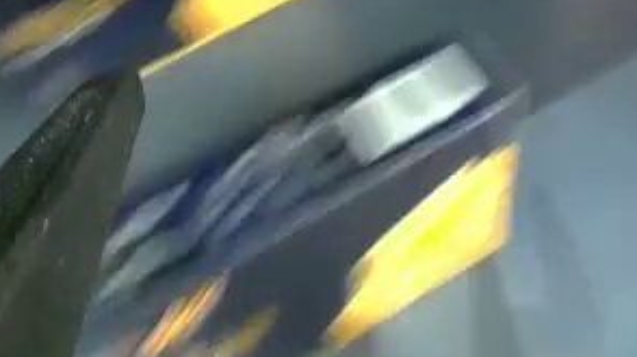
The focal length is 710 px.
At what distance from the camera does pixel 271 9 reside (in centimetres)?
37.8

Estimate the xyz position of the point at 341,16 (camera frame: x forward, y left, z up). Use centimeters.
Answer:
(36.9, -1.3, 8.6)

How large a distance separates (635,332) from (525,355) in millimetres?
43

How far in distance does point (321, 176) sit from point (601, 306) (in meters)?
0.127

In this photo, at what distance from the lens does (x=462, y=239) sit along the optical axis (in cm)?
26.9

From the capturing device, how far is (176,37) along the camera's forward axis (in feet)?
1.189

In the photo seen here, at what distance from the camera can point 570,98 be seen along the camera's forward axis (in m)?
0.319

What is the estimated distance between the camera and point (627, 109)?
0.312m

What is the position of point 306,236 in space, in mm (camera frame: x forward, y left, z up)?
(232, 3, -19)

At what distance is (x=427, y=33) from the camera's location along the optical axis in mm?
353

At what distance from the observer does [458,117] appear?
0.723ft

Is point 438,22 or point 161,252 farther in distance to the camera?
point 438,22

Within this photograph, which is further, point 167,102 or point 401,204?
point 167,102

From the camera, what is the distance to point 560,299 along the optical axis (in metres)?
0.277

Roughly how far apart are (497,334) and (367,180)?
91mm

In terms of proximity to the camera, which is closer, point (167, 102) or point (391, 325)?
point (391, 325)

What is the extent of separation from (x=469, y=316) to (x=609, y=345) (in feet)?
0.176

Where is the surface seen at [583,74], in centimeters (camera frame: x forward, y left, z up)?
(32.4, -12.6, 4.9)

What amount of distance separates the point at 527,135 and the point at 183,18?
17.9cm

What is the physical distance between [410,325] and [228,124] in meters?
0.136

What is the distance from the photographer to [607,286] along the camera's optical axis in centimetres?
27.6
